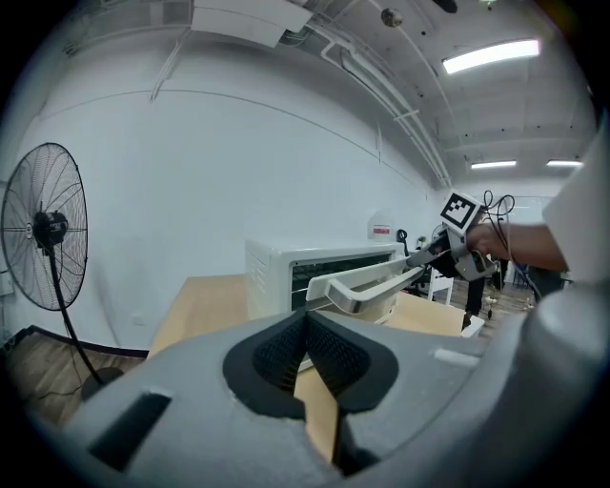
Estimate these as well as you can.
Prompt: For my depth test, please say which of pixel x=417, y=147 and pixel x=305, y=173 is the farther object.
Response: pixel x=417, y=147

Prompt: Pixel x=296, y=163 is it farther from camera than pixel x=353, y=126?
Response: no

Prompt: Any idea how far pixel x=305, y=173 is from pixel x=296, y=163 (metres)?
Response: 0.12

Prompt: Between pixel x=402, y=143 and pixel x=315, y=203, which is further from where the shot was taken?
Response: pixel x=402, y=143

Prompt: how far is pixel x=417, y=147 from pixel x=252, y=214 in real life
Measure in metres.
Response: 3.04

Prompt: Estimate depth: pixel x=252, y=214. Measure in metres.
Response: 1.02

